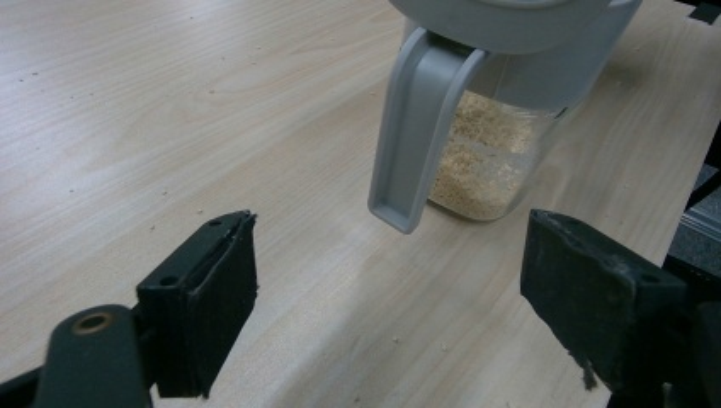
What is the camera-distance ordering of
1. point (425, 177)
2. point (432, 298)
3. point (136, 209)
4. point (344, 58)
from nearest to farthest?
point (425, 177) → point (432, 298) → point (136, 209) → point (344, 58)

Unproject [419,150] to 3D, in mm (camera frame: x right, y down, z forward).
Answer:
(20, -18, 126)

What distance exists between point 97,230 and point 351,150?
0.434ft

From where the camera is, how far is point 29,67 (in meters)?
0.250

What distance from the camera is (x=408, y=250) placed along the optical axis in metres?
0.173

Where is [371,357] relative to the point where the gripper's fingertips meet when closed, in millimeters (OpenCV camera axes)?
(-5, 51, 28)

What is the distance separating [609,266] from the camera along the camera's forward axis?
69 millimetres

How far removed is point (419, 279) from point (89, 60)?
0.276m

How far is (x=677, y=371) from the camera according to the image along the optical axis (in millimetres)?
61

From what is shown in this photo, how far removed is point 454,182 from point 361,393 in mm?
97

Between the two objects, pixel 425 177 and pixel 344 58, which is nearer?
pixel 425 177

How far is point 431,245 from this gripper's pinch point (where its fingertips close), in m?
0.068

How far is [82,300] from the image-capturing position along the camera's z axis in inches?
5.89

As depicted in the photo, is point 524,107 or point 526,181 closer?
point 524,107

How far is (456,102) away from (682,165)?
0.199 m

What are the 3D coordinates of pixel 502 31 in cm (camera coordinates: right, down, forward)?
(3.8, -4.6, 9.7)

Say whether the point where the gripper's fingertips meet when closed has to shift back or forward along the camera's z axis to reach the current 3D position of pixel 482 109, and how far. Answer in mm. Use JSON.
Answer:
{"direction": "forward", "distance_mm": 26}

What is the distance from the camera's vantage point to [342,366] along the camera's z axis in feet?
0.455

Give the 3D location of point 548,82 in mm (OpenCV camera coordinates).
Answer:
(62, -40, 122)

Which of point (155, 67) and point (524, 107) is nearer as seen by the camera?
point (524, 107)

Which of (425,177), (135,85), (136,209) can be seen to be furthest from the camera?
(135,85)

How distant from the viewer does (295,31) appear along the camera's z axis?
0.305 meters

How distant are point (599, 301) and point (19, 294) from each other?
0.664ft

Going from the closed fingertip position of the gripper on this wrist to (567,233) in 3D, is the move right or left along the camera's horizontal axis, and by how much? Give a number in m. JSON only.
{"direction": "right", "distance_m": 0.036}

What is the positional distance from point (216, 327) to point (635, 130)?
10.96 inches

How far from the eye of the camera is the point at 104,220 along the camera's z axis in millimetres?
175

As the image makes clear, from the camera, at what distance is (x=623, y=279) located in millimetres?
65
